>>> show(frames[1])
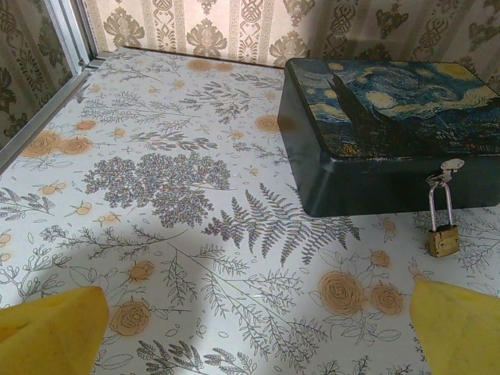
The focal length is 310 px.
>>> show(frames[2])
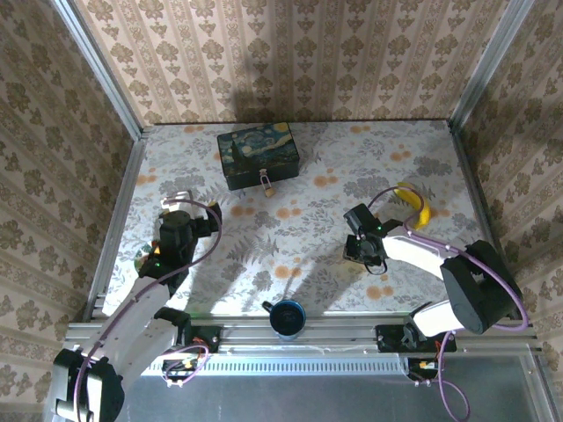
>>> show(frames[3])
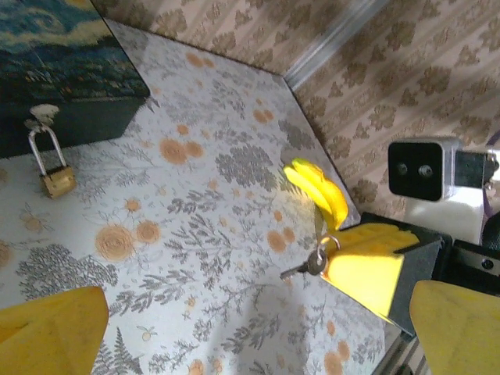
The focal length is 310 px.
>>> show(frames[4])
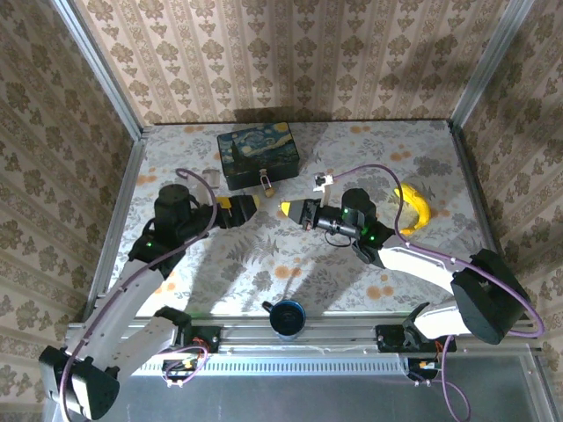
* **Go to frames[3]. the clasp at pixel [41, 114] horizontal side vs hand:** Left
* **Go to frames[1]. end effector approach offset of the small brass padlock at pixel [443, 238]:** 6.7 inches
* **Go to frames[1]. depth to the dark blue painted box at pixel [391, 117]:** 11.9 inches
